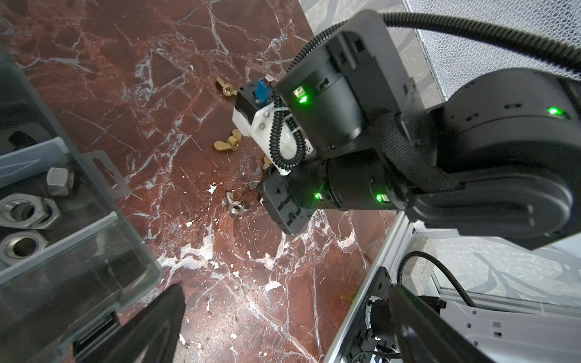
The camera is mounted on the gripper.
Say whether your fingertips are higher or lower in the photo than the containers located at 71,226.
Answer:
Lower.
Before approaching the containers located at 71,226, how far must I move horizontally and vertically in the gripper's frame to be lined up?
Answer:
19.8 cm to the left; 3.1 cm down.
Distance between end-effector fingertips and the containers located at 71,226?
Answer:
22.0 cm.
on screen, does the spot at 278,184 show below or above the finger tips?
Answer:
Above.
